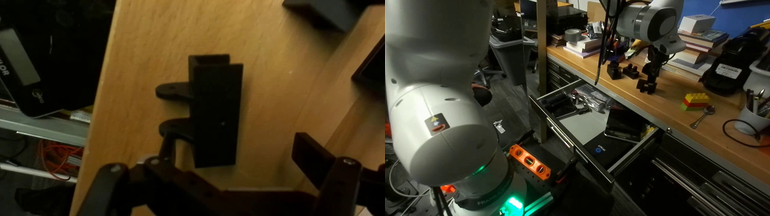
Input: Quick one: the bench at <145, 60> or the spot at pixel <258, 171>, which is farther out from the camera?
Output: The spot at pixel <258, 171>
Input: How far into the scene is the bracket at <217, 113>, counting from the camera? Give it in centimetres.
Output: 14.9 centimeters
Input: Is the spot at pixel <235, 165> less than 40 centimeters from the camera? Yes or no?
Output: Yes
